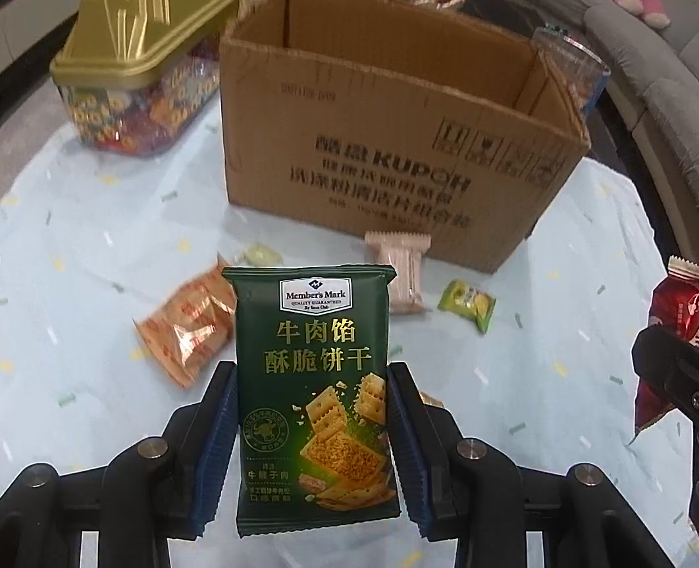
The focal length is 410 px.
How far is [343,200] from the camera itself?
0.29 metres

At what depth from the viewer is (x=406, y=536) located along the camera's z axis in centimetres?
21.8

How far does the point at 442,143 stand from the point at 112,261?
0.837ft

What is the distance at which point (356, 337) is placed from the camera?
11.5 centimetres

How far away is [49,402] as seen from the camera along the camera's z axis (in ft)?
0.70

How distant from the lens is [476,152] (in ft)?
0.75

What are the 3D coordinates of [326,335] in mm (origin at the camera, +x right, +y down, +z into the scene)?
(-6, 15, 114)

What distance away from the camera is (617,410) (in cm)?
28.3

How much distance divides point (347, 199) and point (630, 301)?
0.31 m

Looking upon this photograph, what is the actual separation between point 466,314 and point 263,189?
0.598 feet

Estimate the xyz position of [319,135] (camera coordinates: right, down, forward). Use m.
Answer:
(-0.018, -0.093, 0.243)

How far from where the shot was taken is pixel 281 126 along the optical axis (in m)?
0.24

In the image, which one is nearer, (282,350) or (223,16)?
(282,350)

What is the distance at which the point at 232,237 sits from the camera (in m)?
0.31

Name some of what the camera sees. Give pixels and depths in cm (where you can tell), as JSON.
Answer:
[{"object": "small green candy", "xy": [468, 304], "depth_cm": 29.8}, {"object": "orange pack", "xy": [185, 327], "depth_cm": 23.2}, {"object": "gold-lidded tub", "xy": [139, 47], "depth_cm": 25.4}, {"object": "green pack", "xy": [313, 383], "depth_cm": 11.2}, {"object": "beige bar", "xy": [399, 268]}]

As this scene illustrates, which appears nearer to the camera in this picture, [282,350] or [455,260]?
[282,350]

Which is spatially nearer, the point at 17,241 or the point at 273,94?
the point at 273,94
